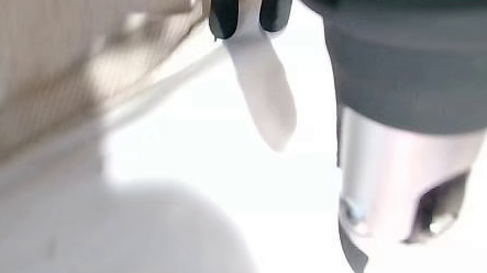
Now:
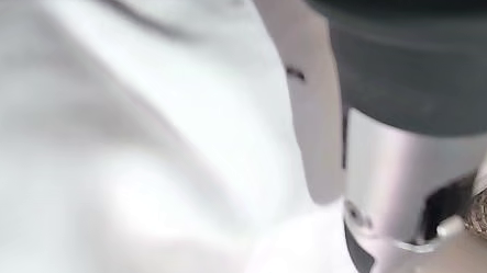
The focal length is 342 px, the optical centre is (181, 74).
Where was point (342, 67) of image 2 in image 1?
on the gripper
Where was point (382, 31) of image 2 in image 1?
on the gripper
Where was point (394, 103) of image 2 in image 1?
on the gripper
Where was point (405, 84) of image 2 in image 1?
on the gripper
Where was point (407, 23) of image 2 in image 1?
on the gripper
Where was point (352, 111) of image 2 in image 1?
on the gripper
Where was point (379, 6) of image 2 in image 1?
on the gripper
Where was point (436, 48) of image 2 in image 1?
on the gripper
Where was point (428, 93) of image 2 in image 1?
on the gripper
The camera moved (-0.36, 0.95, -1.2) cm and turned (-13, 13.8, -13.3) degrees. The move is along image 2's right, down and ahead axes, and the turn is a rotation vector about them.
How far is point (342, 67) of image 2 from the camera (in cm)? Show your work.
In image 1: it moves with the camera, so can't triangulate
Depth by eye ≈ 9.1 cm
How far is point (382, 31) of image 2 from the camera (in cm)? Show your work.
In image 1: it moves with the camera, so can't triangulate
Depth by eye ≈ 7.2 cm
